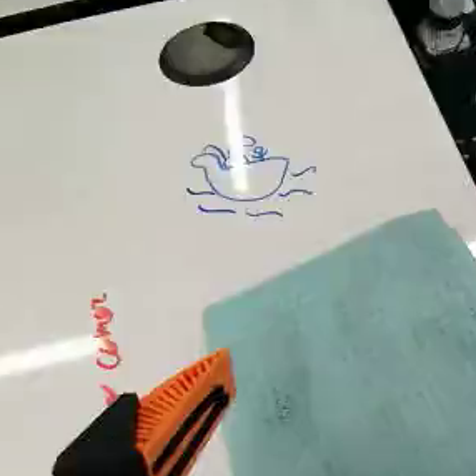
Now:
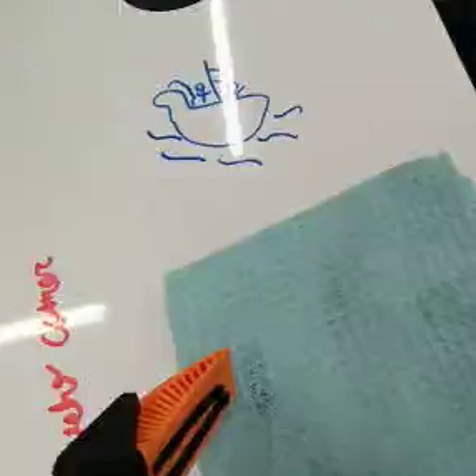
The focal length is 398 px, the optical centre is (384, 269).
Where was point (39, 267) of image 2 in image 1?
[95, 301]
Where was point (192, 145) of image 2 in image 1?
[224, 200]
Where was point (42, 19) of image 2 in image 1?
[95, 90]
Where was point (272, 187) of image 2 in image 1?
[291, 235]
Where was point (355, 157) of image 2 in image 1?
[360, 210]
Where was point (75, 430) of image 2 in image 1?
hidden
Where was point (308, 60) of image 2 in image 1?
[321, 129]
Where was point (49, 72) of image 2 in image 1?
[102, 136]
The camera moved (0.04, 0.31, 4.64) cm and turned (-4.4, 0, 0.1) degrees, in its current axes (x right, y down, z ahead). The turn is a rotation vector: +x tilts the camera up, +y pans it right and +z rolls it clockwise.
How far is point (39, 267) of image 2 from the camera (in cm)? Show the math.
Same point in image 1: (95, 301)
Lens distortion: small
Corrected for the turn = (95, 301) rotated by (4.4, 0, -0.1) degrees = (96, 271)
Shift in x = 96 - 39 = 57 px
Pixels from centre = 96 - 384 = -288 px
Depth = (focal length * move right - pixels from centre * move ahead) / shift = (398 * 0.04 - (-288) * 4.64) / 57 = (15.92 - (-1336.32)) / 57 = 1352.24 / 57 = 23.7 cm
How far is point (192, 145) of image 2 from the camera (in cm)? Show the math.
Same point in image 1: (224, 200)
Lens distortion: small
Corrected for the turn = (224, 200) rotated by (4.4, 0, -0.1) degrees = (221, 168)
Shift in x = 221 - 192 = 29 px
Pixels from centre = 221 - 384 = -163 px
Depth = (focal length * move right - pixels from centre * move ahead) / shift = (398 * 0.04 - (-163) * 4.64) / 29 = (15.92 - (-756.32)) / 29 = 772.24 / 29 = 26.6 cm
